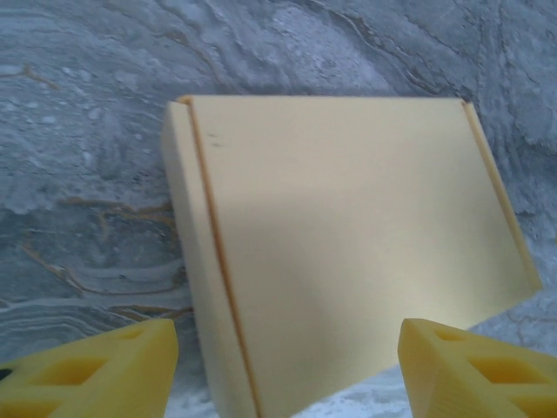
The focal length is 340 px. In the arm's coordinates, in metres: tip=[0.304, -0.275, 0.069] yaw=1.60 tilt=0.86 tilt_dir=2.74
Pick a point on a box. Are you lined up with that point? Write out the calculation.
Box: pixel (348, 252)
Going straight down, the gripper lands at: (274, 336)
Offset right in the image ≈ 0.028 m
Offset up in the image ≈ 0.027 m
Image right, in the arm's axes = (cos(yaw), sin(yaw)) = (cos(1.60), sin(1.60)) = (-0.029, 1.000)
Image up, in the arm's axes = (-sin(yaw), cos(yaw)) = (-1.000, -0.029)
Move = offset right · image right + offset up · image up = 0.028 · (-0.029, 1.000) + 0.027 · (-1.000, -0.029) = (-0.028, 0.027) m
New position = tip + move = (0.304, -0.275) + (-0.028, 0.027) = (0.276, -0.248) m
Length of the move = √((-0.028)² + 0.027²) = 0.039 m
Lined up (within 0.02 m)? 0.039 ≥ 0.02, so no
